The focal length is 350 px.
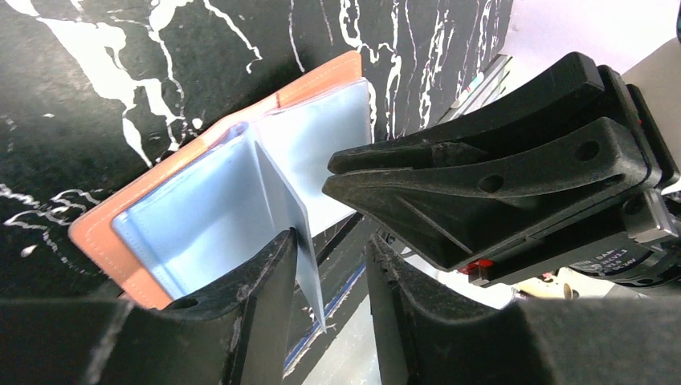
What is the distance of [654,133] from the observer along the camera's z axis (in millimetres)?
123

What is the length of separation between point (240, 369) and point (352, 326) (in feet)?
1.15

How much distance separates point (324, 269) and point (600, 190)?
0.21m

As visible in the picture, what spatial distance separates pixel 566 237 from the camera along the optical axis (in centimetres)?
14.2

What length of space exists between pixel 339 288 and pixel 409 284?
0.25m

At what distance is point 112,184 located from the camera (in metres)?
0.13

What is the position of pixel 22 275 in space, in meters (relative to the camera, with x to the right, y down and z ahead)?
(-0.102, 0.026, 0.112)

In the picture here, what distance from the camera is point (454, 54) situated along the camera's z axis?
0.36 meters

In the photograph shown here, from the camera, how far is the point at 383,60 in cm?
25.1

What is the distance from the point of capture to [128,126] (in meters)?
0.12

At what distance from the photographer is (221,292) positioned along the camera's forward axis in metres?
0.08

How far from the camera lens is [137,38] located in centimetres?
11.6

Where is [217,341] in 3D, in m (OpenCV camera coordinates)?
(-0.018, 0.022, 0.052)

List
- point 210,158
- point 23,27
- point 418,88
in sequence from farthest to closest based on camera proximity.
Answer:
1. point 418,88
2. point 210,158
3. point 23,27

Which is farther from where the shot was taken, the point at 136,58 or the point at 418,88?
the point at 418,88

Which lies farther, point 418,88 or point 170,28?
point 418,88

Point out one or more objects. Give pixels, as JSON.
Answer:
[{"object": "upright sleeve leaf", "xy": [308, 265]}]

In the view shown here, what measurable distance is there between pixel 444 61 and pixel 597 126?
25.8 cm
